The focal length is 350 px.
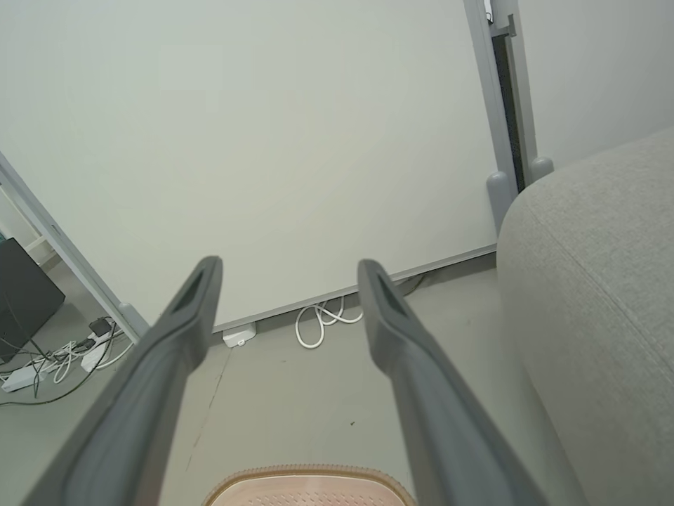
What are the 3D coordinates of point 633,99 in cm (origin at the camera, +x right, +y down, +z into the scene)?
(52.1, -27.0, 64.6)

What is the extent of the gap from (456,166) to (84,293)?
219.2 centimetres

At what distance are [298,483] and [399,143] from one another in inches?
23.29

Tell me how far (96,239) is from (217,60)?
53.0 centimetres

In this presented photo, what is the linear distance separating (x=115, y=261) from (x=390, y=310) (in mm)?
934

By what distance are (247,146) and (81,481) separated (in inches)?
27.19

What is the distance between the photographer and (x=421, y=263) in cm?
82.8

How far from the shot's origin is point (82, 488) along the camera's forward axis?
0.045 meters

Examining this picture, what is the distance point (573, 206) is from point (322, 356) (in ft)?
1.943

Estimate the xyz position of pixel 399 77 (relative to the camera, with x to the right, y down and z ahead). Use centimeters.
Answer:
(10.9, -30.9, 62.0)

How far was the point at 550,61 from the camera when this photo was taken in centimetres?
61.2

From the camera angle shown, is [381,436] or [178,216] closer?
[381,436]

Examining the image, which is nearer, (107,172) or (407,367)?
(407,367)

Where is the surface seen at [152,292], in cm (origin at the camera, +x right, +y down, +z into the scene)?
(-49.6, 10.5, 86.8)

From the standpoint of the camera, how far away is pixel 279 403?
2.435 feet

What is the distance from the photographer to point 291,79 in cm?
61.4

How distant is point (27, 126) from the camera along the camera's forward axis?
0.634m

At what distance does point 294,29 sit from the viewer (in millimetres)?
572

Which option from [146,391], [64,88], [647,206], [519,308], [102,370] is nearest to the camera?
[146,391]

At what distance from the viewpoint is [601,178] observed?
384 mm

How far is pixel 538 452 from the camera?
517mm

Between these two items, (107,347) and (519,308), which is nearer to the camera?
(519,308)

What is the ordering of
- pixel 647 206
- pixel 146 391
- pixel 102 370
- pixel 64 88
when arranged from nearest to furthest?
pixel 146 391 → pixel 647 206 → pixel 64 88 → pixel 102 370
